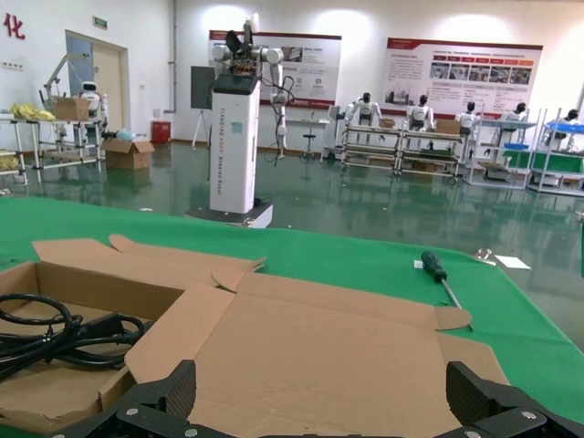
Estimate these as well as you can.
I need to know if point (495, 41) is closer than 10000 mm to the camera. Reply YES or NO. YES
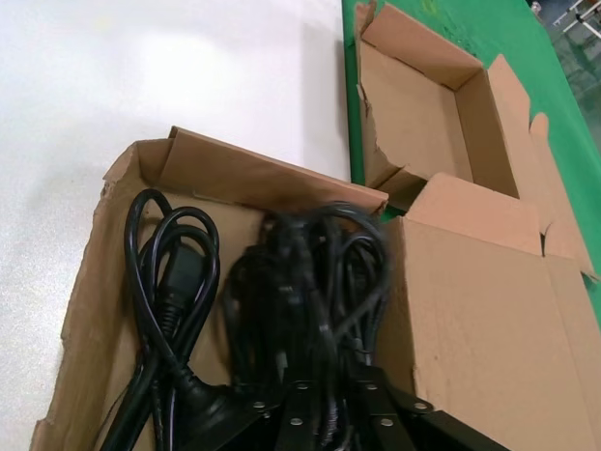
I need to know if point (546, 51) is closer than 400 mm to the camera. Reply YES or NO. NO
